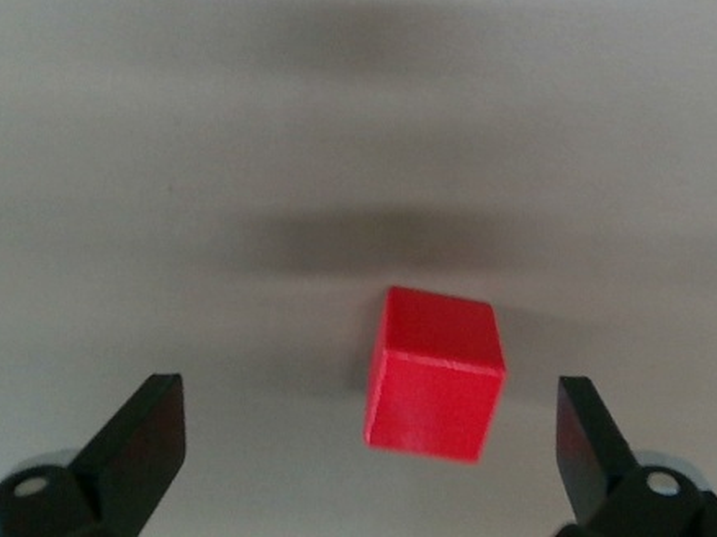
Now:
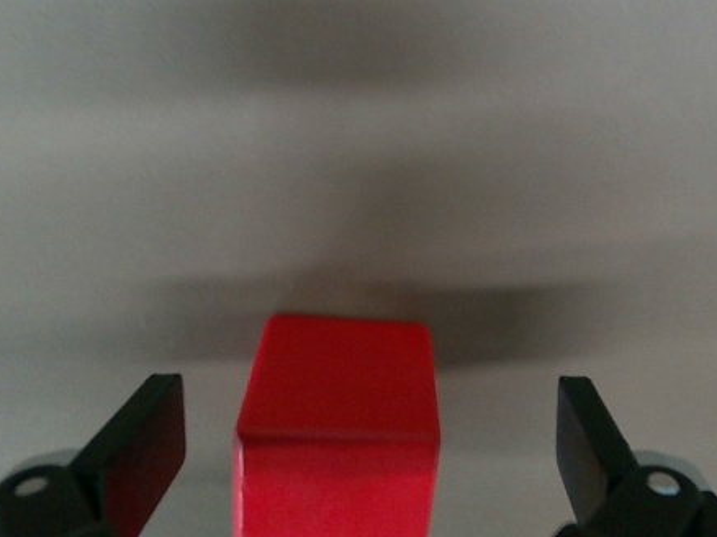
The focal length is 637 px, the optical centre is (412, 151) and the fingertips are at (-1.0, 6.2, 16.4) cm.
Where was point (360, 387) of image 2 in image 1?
[451, 332]
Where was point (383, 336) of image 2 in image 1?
[462, 302]
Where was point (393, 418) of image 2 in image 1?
[472, 355]
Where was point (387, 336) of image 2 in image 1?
[464, 302]
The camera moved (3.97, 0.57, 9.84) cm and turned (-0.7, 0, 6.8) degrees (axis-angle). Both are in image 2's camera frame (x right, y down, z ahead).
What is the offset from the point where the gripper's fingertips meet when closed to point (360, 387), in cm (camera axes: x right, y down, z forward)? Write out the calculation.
Same point in image 1: (451, 332)
Lens distortion: small
Corrected for the turn = (451, 332) rotated by (0.7, 0, -6.8) degrees = (471, 318)
Parallax in x = 471 - 360 = 111 px
Pixels from centre = 471 - 412 = 59 px
Depth = (focal length · move right - pixels from centre · move ahead) / parallax = (637 · 3.97 - 59 · 9.84) / 111 = (2528.89 - 580.56) / 111 = 1948.33 / 111 = 17.6 cm
Right of the camera = (x - centre x) · depth / focal length = (360 - 412) · 17.6 / 637 = -1.4 cm
Down from the camera = (y - centre y) · depth / focal length = (387 - 151) · 17.6 / 637 = 6.5 cm
From the fingertips = (right, down, depth) - fingertips = (-1.4, 6.5, 17.6) - (-1.0, 6.2, 16.4) = (-0.4, 0.3, 1.2) cm
Would the fingertips close on that exact spot? maybe
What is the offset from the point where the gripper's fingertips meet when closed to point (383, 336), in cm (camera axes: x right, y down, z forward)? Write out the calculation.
Same point in image 1: (462, 302)
Lens distortion: small
Corrected for the turn = (462, 302) rotated by (0.7, 0, -6.8) degrees = (479, 287)
Parallax in x = 479 - 383 = 96 px
Pixels from centre = 479 - 412 = 67 px
Depth = (focal length · move right - pixels from centre · move ahead) / parallax = (637 · 3.97 - 67 · 9.84) / 96 = (2528.89 - 659.28) / 96 = 1869.61 / 96 = 19.5 cm
Right of the camera = (x - centre x) · depth / focal length = (383 - 412) · 19.5 / 637 = -0.9 cm
Down from the camera = (y - centre y) · depth / focal length = (336 - 151) · 19.5 / 637 = 5.7 cm
From the fingertips = (right, down, depth) - fingertips = (-0.9, 5.7, 19.5) - (-1.0, 6.2, 16.4) = (0.1, -0.5, 3.1) cm
Would the fingertips close on that exact spot? no
